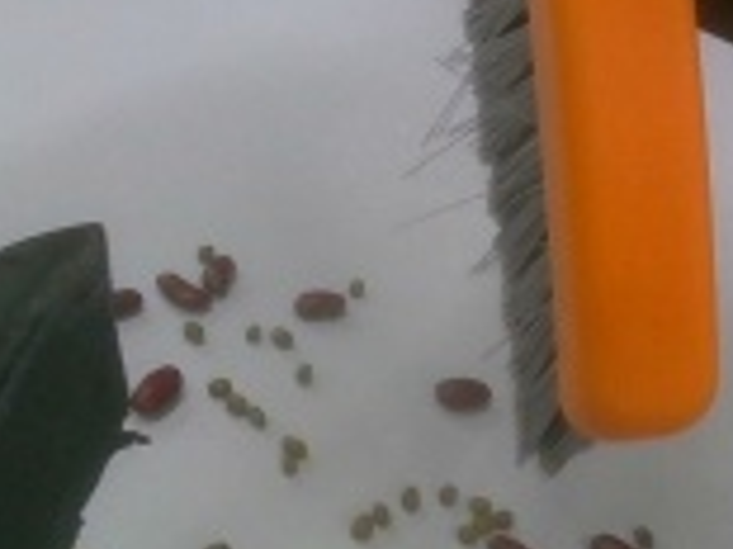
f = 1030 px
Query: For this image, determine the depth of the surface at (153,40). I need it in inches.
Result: 15.0 in.
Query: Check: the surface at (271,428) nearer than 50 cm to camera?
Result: Yep.
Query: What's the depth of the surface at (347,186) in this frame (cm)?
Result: 33.5 cm.
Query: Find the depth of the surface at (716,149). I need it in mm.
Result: 409 mm.
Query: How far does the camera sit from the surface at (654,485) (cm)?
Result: 26.1 cm.
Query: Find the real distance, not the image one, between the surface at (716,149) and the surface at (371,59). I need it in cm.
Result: 14.3 cm.
